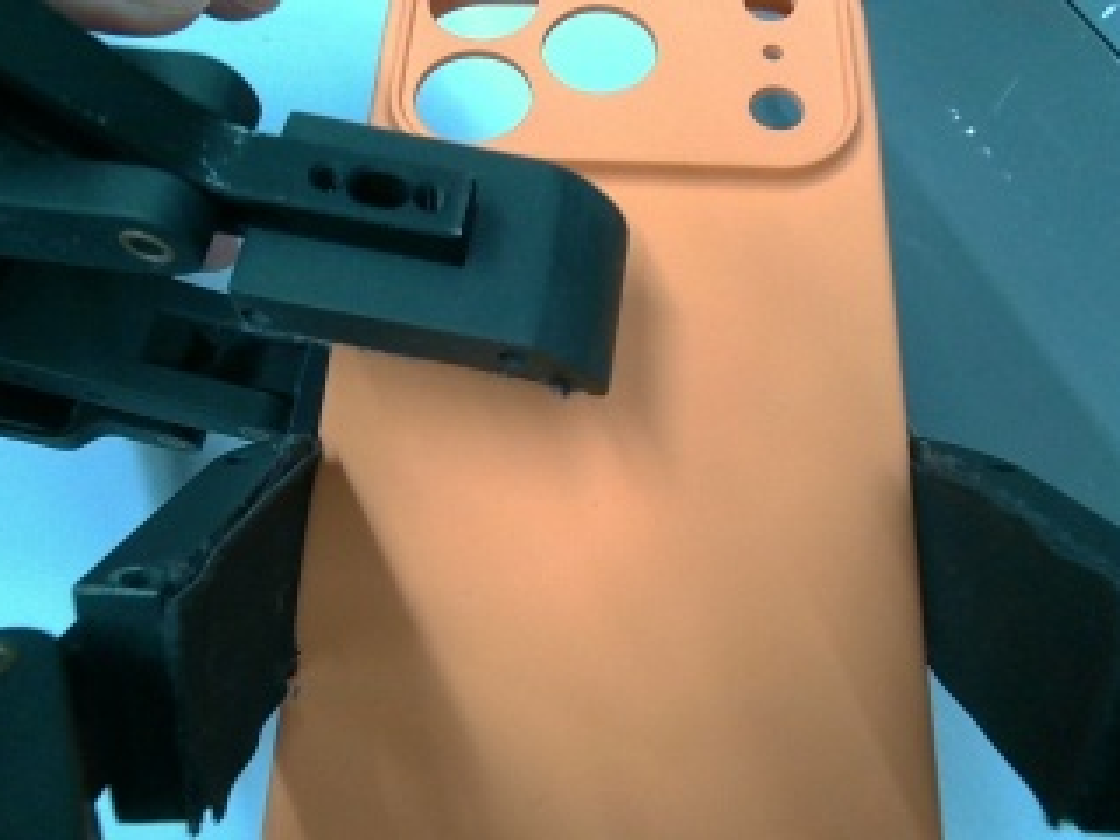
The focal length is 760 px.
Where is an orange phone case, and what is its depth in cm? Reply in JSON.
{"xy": [614, 649], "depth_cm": 7.7}
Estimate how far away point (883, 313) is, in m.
0.086
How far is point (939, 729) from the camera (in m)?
0.161
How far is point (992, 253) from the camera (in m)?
0.197
